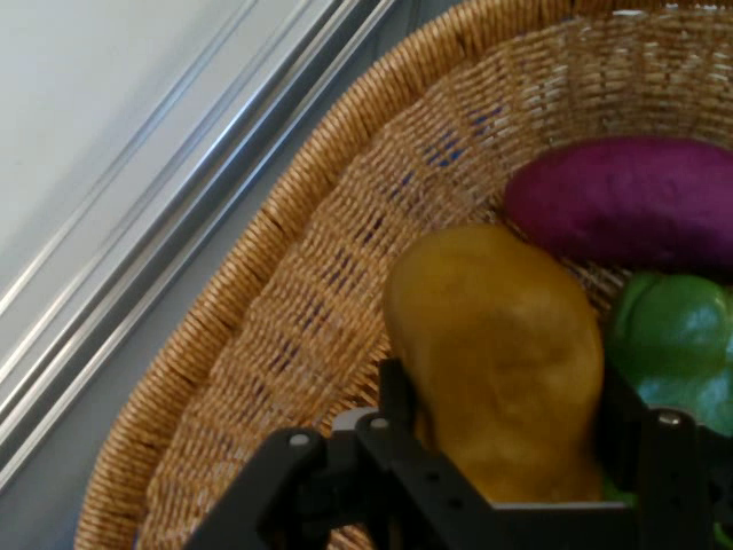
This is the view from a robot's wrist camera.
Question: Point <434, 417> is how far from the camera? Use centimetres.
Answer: 16.1

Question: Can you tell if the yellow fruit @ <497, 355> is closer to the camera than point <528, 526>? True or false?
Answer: False.

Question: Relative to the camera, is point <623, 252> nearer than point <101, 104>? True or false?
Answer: True.

